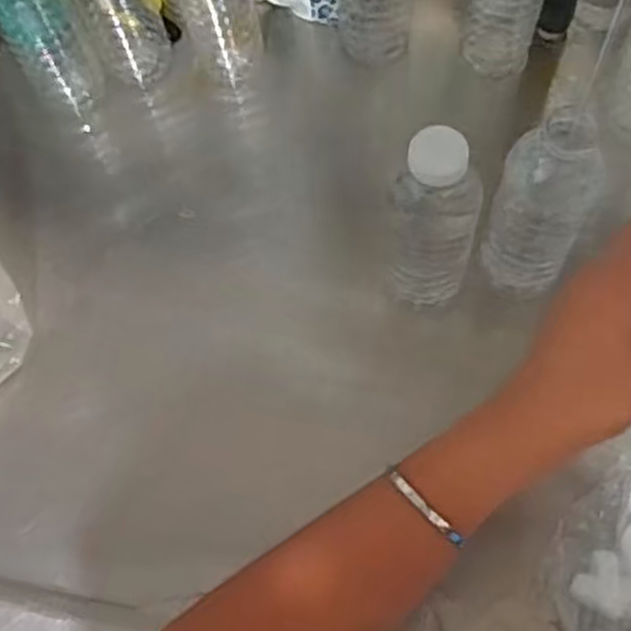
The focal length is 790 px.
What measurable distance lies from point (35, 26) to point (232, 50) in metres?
0.15

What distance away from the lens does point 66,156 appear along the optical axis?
0.65 m

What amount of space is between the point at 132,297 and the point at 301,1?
281 mm

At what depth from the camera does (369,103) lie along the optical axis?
68.2 cm

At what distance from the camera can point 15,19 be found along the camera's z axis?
58.6 cm

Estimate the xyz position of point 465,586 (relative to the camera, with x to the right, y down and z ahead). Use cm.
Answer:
(9.5, 17.1, 49.5)

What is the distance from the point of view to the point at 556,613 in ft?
1.53

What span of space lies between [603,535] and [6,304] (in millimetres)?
434

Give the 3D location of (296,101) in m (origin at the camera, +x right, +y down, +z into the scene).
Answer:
(-0.016, -0.191, 0.699)

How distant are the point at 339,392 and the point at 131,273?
0.18 metres

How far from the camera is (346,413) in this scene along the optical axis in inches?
22.82

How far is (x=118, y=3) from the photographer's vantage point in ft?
2.00

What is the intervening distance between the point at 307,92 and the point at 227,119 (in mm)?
75

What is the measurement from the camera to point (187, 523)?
551 mm

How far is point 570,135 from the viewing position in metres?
0.42

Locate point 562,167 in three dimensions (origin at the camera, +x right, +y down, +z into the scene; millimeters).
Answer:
(136, -81, 427)

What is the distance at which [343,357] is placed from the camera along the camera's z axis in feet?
1.93
